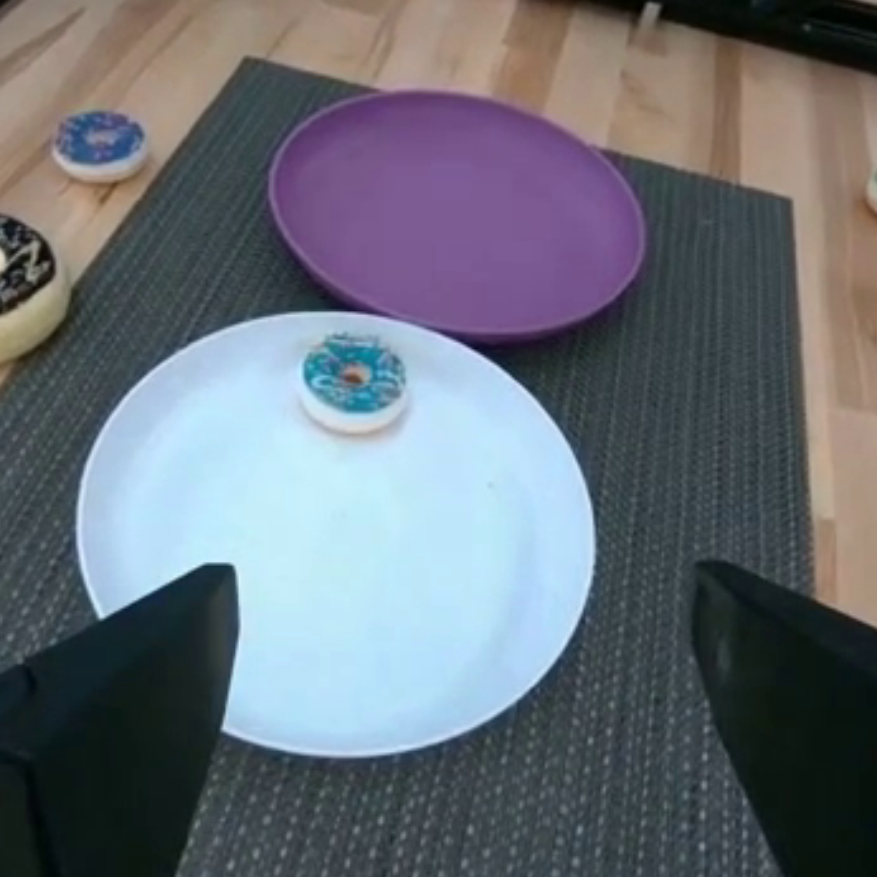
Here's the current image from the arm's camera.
Query: The spot occupied by the small teal-iced donut located at (353, 373) is where the white plate located at (404, 533) needs to end up; what move in the camera's left/right, up/down and forward/back directions gets it there?
[a] 2.2 centimeters left / 6.7 centimeters down / 2.4 centimeters forward
[b] 2.2 centimeters right / 6.7 centimeters down / 2.4 centimeters forward
[c] 2.2 centimeters left / 6.7 centimeters up / 2.4 centimeters forward
[d] 2.2 centimeters right / 6.7 centimeters up / 2.4 centimeters forward
Result: c
Query: Give the horizontal direction the blue donut located at (100, 135) has to move in to be centred in the image.
[a] right
[b] left
Result: a
Query: Considering only the image's vertical axis, to reach the small teal-iced donut located at (353, 373), which way does the blue donut located at (100, 135) need to move?
[a] up
[b] down
Result: b
Query: Is the small teal-iced donut located at (353, 373) narrow enough to fit between gripper fingers that open to 6.2 centimeters?
[a] Yes
[b] No
Result: a
